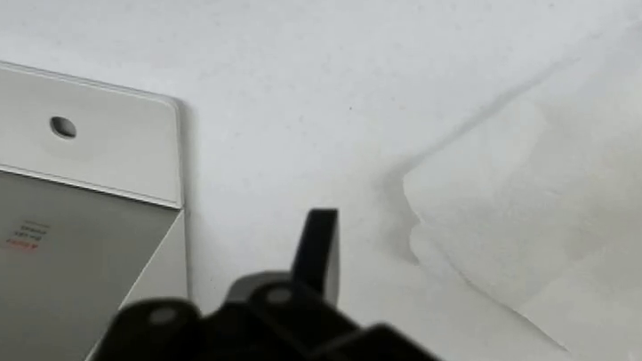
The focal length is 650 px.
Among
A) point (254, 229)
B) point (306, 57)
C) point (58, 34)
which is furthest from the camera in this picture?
point (254, 229)

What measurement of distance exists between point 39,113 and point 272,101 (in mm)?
181

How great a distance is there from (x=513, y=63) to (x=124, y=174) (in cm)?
31.2

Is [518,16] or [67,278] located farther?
[67,278]

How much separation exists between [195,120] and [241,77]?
0.192 ft

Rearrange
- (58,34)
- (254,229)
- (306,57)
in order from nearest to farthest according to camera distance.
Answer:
1. (306,57)
2. (58,34)
3. (254,229)

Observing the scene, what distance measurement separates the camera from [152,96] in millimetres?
495

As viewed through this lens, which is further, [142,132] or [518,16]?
[142,132]

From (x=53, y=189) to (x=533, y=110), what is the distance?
381mm

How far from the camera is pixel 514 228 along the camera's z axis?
488 millimetres

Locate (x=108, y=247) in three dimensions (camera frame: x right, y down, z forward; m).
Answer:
(-0.154, 0.049, 0.502)

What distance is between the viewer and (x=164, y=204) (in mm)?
544

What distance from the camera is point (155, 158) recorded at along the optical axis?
0.519 metres

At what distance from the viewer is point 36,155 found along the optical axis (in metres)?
0.547

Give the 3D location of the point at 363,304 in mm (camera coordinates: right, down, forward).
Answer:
(39, 113, 596)

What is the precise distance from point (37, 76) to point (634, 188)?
43.3cm

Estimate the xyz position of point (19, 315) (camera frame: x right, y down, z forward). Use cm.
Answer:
(-18.9, 8.5, 44.0)

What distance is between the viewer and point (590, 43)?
0.398 metres

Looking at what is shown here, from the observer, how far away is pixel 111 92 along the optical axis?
0.494m

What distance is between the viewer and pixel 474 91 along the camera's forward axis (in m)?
0.440

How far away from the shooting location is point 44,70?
0.515m

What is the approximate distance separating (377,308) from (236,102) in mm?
231

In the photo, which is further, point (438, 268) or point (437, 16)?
point (438, 268)
